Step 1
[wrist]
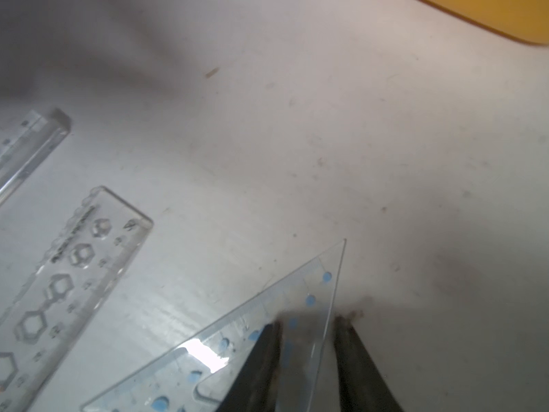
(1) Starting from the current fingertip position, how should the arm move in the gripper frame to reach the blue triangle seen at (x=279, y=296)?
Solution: left by 12 mm, up by 11 mm, forward by 9 mm
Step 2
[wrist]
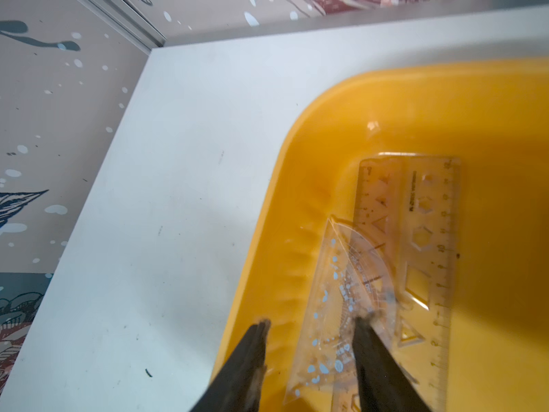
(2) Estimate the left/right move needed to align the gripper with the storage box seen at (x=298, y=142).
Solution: left by 5 mm
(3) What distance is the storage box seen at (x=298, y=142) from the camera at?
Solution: 135 mm
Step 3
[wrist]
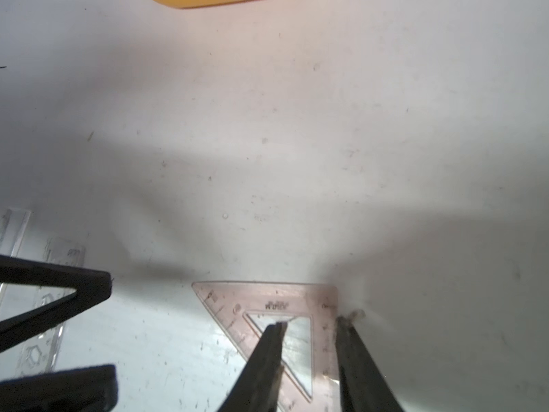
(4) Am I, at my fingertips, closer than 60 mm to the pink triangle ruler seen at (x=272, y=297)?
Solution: yes
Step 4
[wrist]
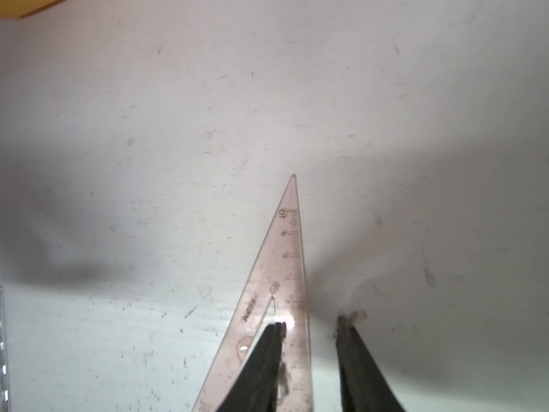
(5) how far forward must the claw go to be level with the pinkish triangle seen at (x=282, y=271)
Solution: 26 mm
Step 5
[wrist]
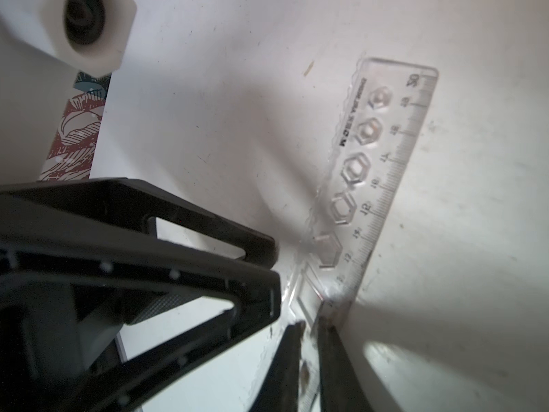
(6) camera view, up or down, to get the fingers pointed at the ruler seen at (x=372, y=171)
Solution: up
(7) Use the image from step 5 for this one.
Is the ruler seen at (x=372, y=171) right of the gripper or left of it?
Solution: right
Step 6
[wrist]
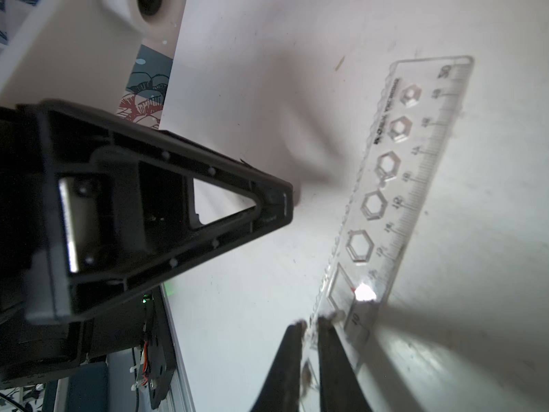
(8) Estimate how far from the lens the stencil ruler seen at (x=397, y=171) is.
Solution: 90 mm
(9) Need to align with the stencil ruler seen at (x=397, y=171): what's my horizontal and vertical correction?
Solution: right by 35 mm, up by 58 mm
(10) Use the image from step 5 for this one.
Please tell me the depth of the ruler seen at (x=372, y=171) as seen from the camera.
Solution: 91 mm
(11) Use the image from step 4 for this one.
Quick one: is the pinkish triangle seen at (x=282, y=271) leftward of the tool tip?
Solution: yes
